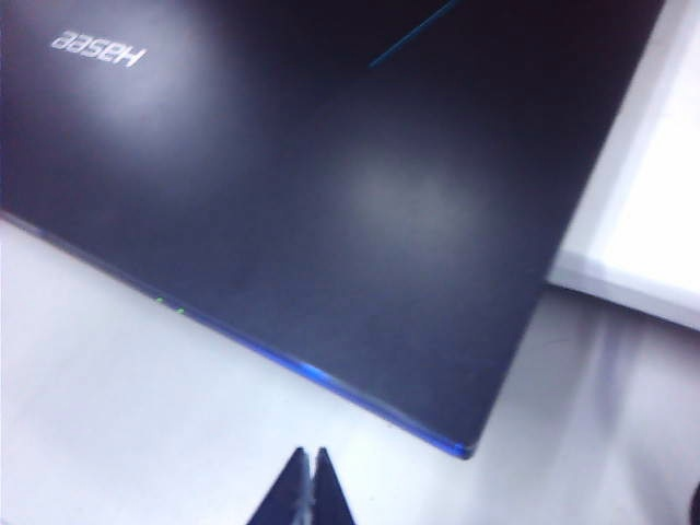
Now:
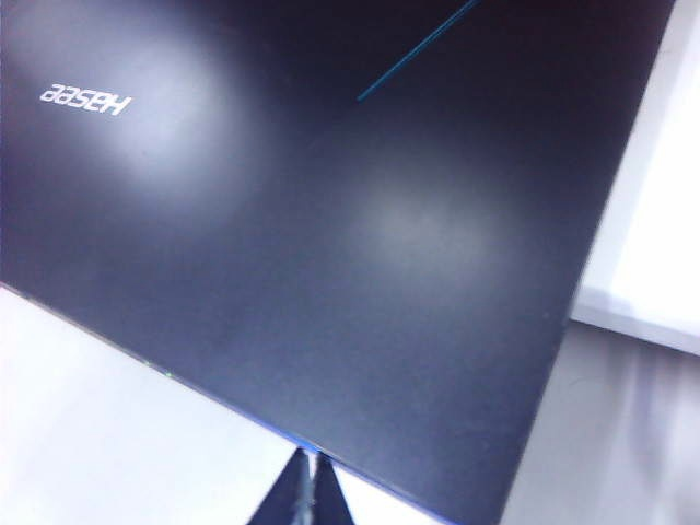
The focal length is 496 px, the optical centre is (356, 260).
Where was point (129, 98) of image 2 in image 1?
[144, 50]
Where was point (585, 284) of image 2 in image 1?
[565, 249]
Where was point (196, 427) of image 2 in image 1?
[195, 369]
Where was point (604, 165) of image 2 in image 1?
[590, 142]
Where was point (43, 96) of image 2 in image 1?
[54, 43]
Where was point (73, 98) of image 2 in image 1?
[86, 47]
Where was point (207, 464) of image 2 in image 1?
[206, 403]
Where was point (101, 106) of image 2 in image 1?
[115, 57]
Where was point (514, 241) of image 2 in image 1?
[506, 205]
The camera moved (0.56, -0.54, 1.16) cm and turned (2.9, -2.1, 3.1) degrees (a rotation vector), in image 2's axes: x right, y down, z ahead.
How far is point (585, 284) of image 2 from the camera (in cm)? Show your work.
Same point in image 1: (565, 249)
Lens distortion: small
Corrected for the turn = (565, 249) rotated by (-2.9, 2.1, -3.1) degrees = (586, 262)
Parallax in y = 262 - 284 = -22 px
Pixels from centre = 262 - 260 = 2 px
Depth = (focal length * move down - pixels from centre * move ahead) / parallax = (496 * (-0.54) - 2 * 1.16) / (-22) = (-267.84 - 2.32) / (-22) = -270.16 / (-22) = 12.3 cm
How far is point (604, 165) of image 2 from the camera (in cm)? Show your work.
Same point in image 1: (590, 142)
Lens distortion: small
Corrected for the turn = (590, 142) rotated by (-2.9, 2.1, -3.1) degrees = (604, 153)
Parallax in y = 153 - 165 = -12 px
Pixels from centre = 153 - 260 = -107 px
Depth = (focal length * move down - pixels from centre * move ahead) / parallax = (496 * (-0.54) - (-107) * 1.16) / (-12) = (-267.84 - (-124.12)) / (-12) = -143.72 / (-12) = 12.0 cm
